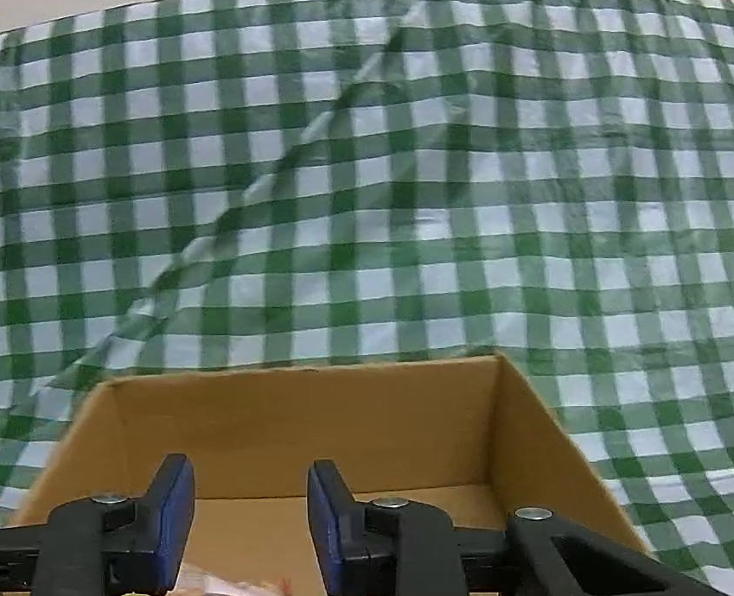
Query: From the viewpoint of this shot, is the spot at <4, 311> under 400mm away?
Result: No
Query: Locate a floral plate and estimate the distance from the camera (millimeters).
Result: No floral plate in view
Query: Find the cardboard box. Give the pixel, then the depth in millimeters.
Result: <300, 424>, 432mm
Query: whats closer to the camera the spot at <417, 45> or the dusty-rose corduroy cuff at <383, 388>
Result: Not found
